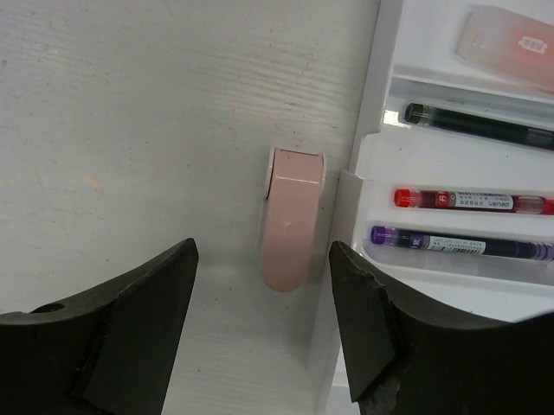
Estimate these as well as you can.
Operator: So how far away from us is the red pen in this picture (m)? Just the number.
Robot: 0.172
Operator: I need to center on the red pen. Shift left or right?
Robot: right
